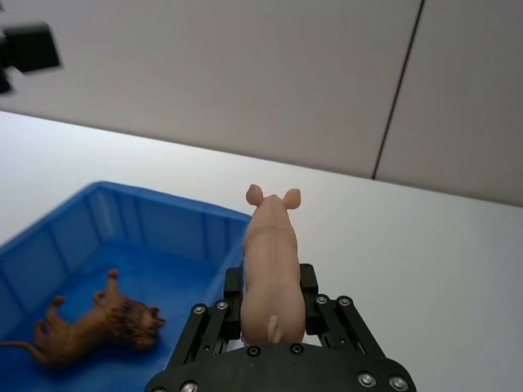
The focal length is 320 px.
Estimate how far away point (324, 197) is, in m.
0.455
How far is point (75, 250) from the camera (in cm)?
31.3
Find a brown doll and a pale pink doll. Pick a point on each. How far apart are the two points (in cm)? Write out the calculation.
Brown doll: at (94, 322), depth ≈ 24.1 cm
Pale pink doll: at (273, 261), depth ≈ 15.2 cm
Gap across the image ≈ 14.6 cm
Depth gap = 24.1 − 15.2 = 8.9 cm
Total distance = √(gap across the image² + depth gap²) = √(14.6² + 8.9²) = 17.1 cm
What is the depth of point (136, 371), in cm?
24.3
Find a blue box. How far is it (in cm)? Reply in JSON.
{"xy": [155, 212], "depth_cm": 32.1}
